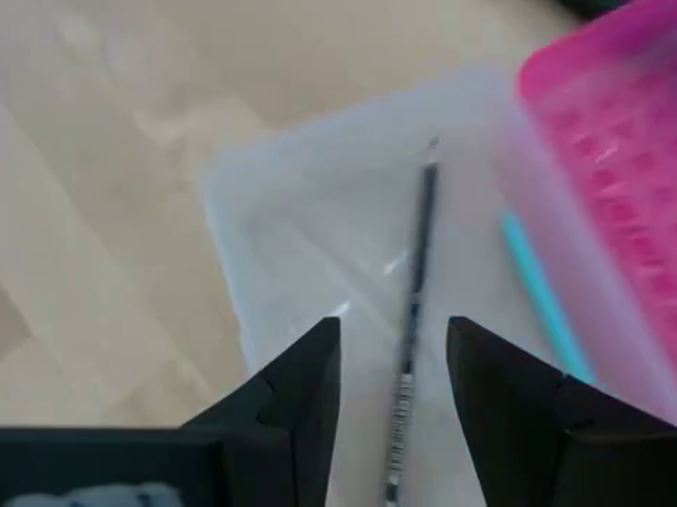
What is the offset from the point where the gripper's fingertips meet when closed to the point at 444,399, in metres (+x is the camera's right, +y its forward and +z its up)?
(0.028, 0.067, -0.038)

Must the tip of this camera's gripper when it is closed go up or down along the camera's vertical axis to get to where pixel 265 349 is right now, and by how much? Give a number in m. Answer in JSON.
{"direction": "down", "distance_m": 0.021}

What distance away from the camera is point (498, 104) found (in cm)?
21.8

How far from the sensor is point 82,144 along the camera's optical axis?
22.8 centimetres

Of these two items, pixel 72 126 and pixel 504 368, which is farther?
pixel 72 126

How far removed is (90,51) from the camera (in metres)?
0.25

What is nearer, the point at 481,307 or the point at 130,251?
the point at 481,307

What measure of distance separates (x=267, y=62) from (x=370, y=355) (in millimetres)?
156

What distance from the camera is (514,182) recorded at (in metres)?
0.20

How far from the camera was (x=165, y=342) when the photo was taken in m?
0.20

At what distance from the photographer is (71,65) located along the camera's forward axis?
24.4 cm

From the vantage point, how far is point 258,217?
20.9cm

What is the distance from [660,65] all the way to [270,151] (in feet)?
0.57

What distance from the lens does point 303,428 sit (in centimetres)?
6.2

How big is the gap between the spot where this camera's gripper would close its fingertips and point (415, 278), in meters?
0.09

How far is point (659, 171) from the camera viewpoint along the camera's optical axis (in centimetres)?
18.1

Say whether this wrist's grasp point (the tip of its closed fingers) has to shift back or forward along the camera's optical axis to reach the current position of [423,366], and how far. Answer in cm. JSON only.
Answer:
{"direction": "forward", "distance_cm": 7.2}

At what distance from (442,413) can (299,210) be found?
4.14 inches

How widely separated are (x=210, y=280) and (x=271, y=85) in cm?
10.4

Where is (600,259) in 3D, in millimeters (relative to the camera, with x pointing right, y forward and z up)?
(102, 175, -2)

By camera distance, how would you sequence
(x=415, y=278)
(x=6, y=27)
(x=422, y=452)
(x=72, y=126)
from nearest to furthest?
(x=422, y=452) → (x=415, y=278) → (x=72, y=126) → (x=6, y=27)

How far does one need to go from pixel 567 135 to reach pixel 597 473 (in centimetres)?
16.8

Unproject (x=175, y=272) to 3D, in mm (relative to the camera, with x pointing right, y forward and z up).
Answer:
(-72, 204, -8)

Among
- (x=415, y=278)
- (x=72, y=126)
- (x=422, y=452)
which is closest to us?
(x=422, y=452)

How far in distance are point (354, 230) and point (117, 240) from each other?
109 mm

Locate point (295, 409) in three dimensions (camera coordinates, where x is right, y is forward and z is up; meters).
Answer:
(-0.006, 0.063, -0.021)

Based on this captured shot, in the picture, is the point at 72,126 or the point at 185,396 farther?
the point at 72,126
